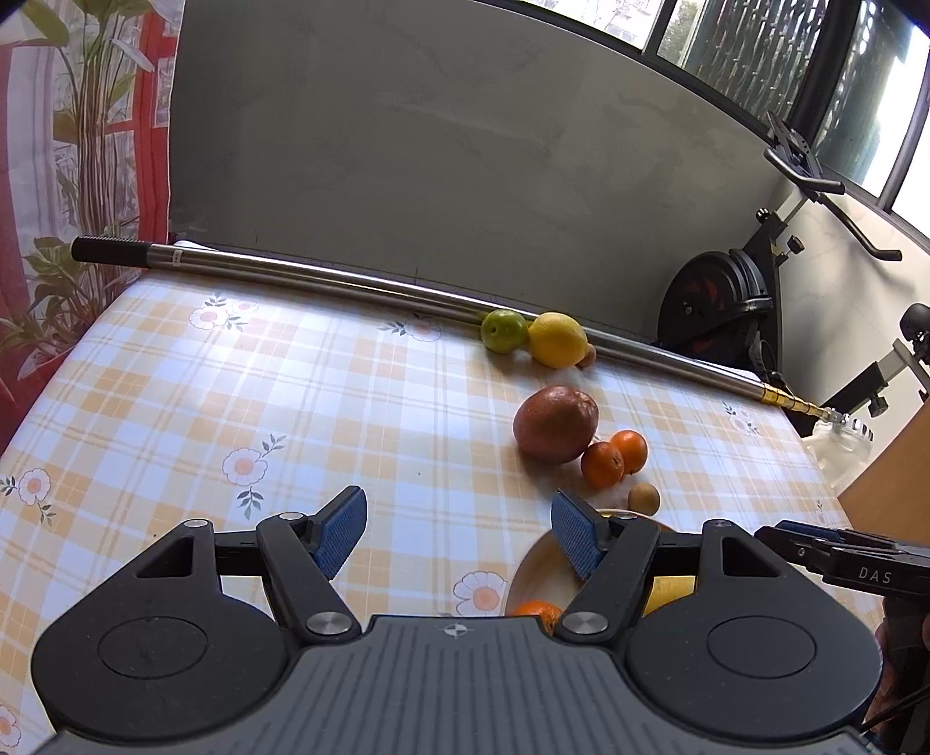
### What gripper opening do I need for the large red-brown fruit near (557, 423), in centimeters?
6.2 cm

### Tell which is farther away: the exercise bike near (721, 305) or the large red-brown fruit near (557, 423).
The exercise bike

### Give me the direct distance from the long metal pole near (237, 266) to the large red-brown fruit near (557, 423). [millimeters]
358 mm

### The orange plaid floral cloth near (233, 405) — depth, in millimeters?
301 mm

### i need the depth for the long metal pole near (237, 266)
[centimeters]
40.8 cm

